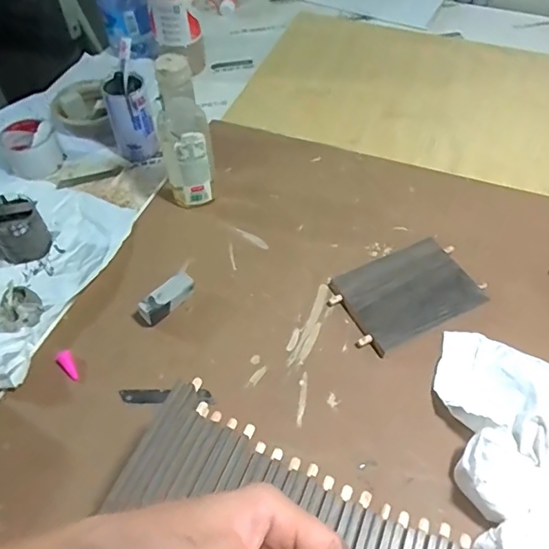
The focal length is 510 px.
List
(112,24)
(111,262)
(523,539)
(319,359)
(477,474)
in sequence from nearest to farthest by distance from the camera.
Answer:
(523,539) < (477,474) < (319,359) < (111,262) < (112,24)

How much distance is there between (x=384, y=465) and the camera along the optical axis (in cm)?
50.0

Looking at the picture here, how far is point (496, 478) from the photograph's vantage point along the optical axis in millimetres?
449

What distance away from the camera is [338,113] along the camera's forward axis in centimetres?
86.3

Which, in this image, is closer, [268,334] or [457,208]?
[268,334]

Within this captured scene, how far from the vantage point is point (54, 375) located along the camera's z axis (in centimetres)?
55.5

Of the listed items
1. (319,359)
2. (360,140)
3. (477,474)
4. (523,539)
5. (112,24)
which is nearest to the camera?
(523,539)

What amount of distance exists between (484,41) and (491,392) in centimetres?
80.5

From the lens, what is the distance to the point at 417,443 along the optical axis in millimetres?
514

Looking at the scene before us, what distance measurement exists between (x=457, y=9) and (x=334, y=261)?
806 mm

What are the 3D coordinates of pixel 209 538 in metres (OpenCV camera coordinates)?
(-0.030, 0.123, 0.236)

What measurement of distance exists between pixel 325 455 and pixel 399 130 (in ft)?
1.823

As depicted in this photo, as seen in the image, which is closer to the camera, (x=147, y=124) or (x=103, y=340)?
(x=103, y=340)

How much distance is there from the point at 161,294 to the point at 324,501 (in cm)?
30.4

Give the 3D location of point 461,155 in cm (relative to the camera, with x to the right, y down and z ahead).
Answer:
(29.3, -18.7, 79.6)

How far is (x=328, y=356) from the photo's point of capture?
57.4 centimetres

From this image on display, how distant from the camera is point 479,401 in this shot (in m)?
0.534

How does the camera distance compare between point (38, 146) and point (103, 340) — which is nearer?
point (103, 340)

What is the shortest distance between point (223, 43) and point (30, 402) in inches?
31.43

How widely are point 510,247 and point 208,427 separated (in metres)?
0.469

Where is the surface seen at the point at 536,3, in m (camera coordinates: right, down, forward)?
(0.589, -0.609, 1.138)

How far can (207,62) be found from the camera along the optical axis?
38.16 inches

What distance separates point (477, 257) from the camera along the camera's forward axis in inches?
25.44
